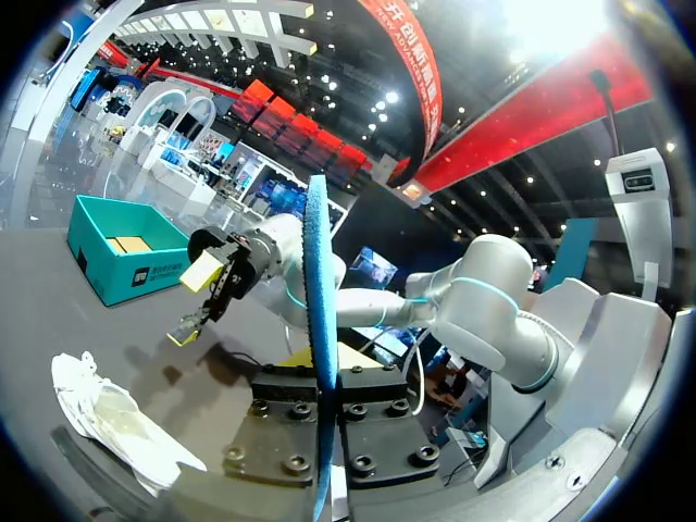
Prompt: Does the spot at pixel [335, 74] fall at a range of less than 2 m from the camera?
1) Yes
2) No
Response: 2

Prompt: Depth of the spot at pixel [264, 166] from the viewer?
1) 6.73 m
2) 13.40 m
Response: 1

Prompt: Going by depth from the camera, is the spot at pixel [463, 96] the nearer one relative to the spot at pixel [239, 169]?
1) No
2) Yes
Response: 2

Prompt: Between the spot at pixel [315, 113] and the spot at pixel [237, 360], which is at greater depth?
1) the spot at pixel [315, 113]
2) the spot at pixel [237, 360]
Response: 1

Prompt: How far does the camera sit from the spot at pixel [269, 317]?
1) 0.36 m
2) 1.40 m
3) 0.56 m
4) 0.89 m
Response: 4

